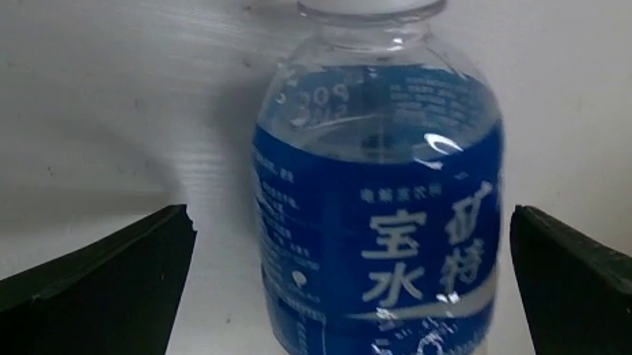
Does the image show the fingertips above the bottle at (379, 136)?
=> No.
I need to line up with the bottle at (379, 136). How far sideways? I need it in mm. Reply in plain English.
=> Just about 8 mm to the right.
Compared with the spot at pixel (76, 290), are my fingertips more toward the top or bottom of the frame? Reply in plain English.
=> The fingertips are closer to the top edge than the spot at pixel (76, 290).
